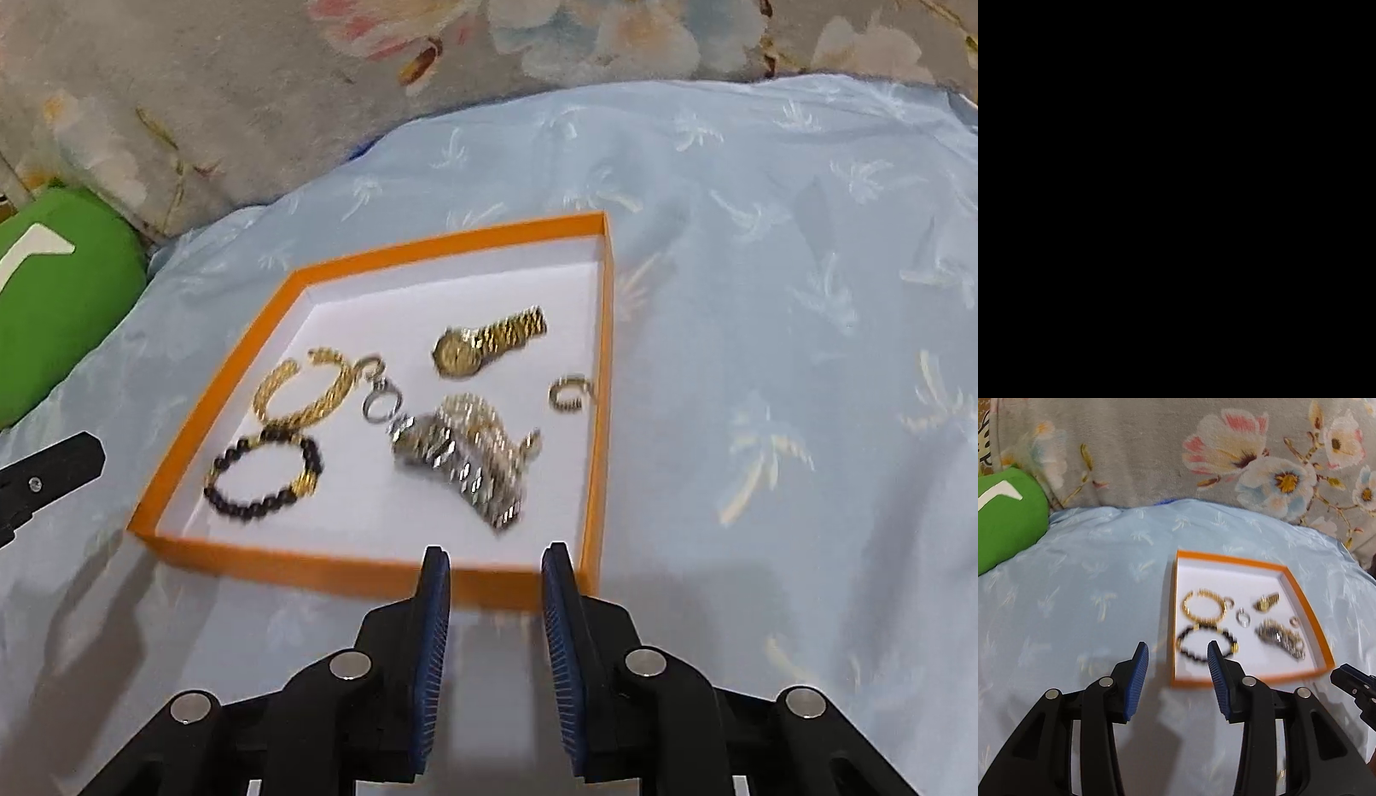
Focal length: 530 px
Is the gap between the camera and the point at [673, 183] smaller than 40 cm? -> yes
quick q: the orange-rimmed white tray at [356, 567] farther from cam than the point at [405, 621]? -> yes
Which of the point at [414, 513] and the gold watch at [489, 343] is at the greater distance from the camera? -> the gold watch at [489, 343]
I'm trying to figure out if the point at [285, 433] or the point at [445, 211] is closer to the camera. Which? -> the point at [285, 433]
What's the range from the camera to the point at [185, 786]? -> about 4.6 cm
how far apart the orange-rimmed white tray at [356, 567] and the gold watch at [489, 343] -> about 12.7 cm
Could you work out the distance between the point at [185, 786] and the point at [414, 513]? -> about 15.6 cm
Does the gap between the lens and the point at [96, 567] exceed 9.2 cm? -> yes
